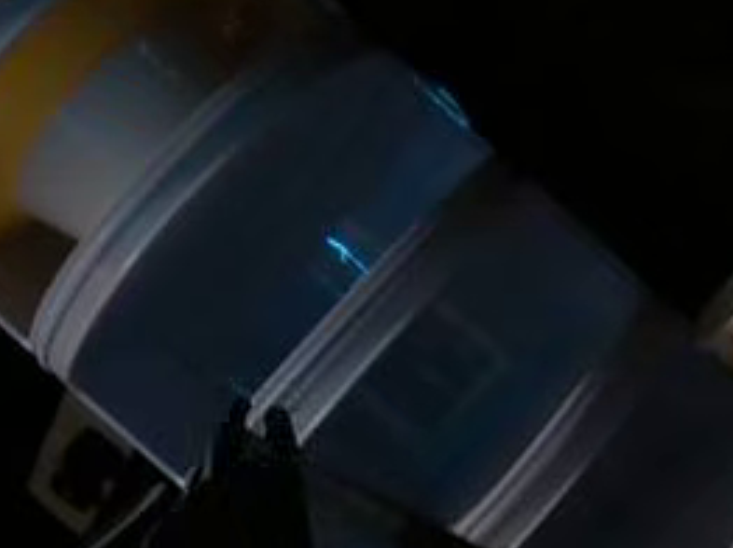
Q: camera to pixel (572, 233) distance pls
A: 55.3 cm
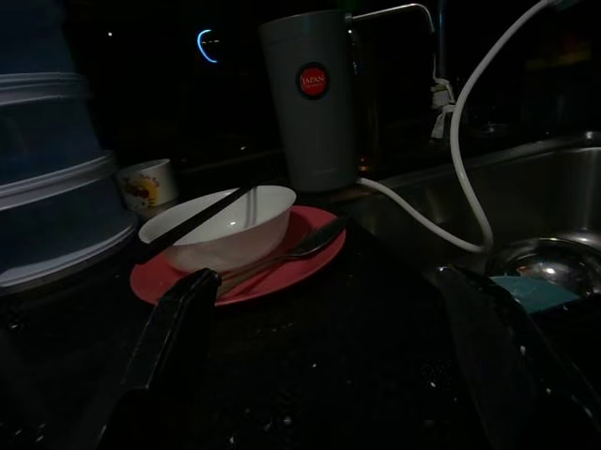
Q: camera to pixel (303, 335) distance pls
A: 25.3 cm
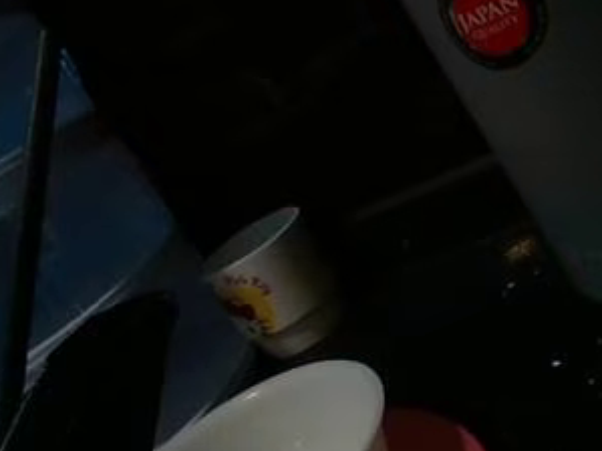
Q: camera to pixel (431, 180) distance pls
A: 54.9 cm
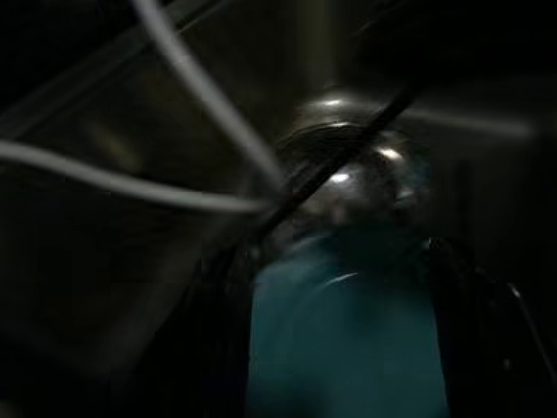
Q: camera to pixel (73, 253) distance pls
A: 40.0 cm
